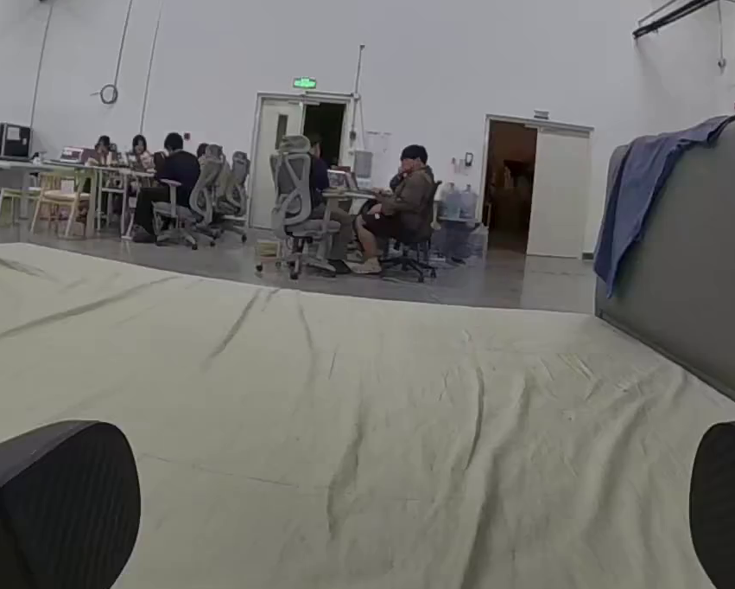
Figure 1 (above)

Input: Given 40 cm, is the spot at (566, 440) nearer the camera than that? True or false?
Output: False
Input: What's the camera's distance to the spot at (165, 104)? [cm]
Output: 695
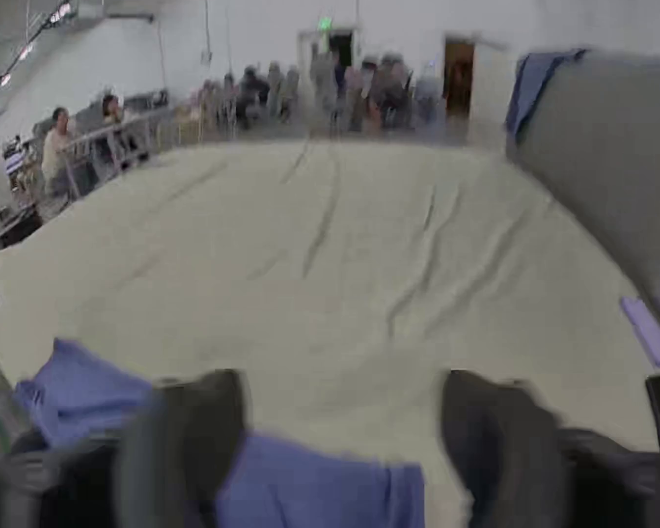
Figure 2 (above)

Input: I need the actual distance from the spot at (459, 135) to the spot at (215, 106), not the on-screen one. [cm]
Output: 453
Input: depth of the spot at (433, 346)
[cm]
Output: 34
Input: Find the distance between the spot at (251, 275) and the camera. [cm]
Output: 48
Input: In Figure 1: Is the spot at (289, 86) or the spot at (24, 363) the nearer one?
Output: spot at (24, 363)
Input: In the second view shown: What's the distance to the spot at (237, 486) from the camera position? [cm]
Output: 21
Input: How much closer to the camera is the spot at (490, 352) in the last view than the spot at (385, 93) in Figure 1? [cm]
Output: 644
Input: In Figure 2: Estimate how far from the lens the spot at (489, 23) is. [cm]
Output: 409
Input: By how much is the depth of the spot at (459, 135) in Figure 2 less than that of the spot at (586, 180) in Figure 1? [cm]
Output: 286
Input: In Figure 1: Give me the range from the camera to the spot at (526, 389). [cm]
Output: 79
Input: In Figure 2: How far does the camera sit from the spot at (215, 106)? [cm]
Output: 455
